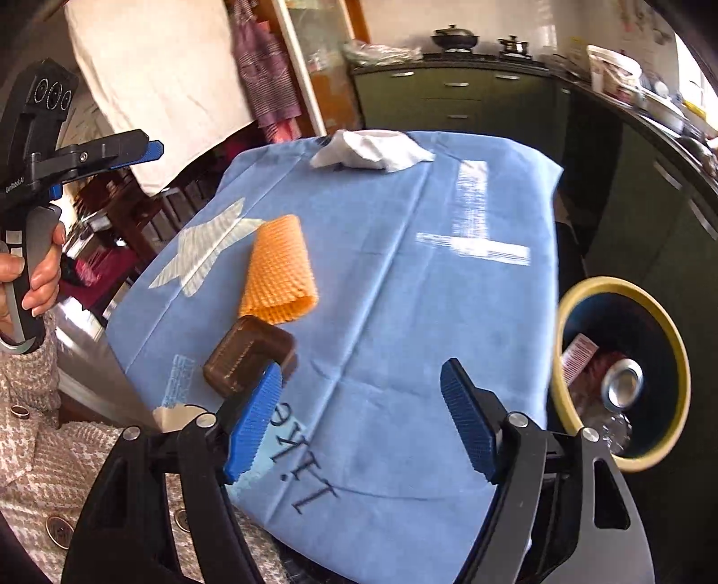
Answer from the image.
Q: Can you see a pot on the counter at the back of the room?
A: Yes, there is.
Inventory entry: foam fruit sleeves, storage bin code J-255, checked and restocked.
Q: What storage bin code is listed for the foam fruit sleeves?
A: The storage bin code listed is J-255.
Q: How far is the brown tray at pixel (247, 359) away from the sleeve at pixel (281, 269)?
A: Roughly 90 mm.
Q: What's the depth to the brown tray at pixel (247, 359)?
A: Roughly 212 mm.
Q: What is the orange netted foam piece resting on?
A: The orange netted foam piece is resting on the table covered with a blue cloth.
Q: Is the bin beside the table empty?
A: No, it has things in it.
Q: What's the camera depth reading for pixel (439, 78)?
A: Roughly 1228 mm.
